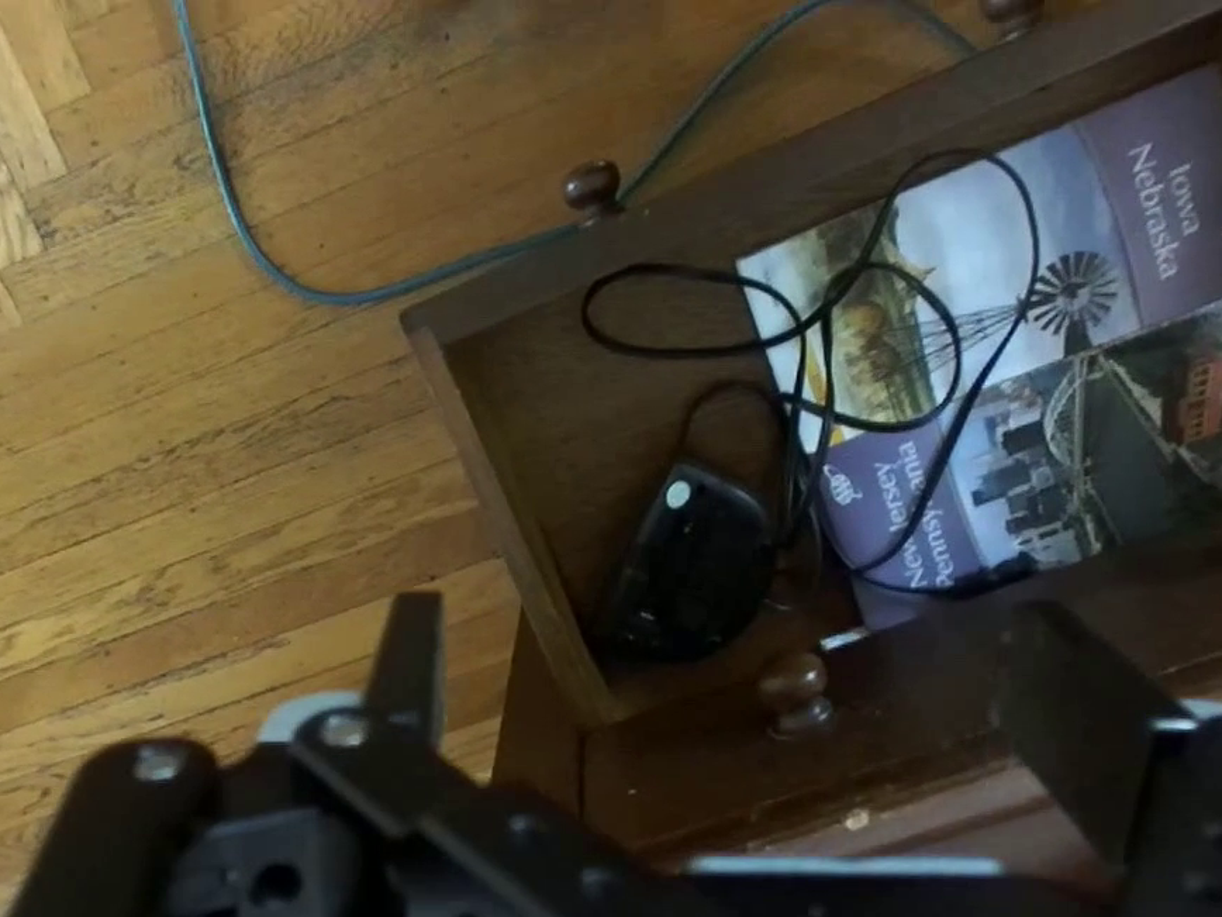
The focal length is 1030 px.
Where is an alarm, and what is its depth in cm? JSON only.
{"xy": [706, 571], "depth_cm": 47.6}
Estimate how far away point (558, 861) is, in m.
0.087
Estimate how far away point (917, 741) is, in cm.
35.1
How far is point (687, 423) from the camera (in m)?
0.495
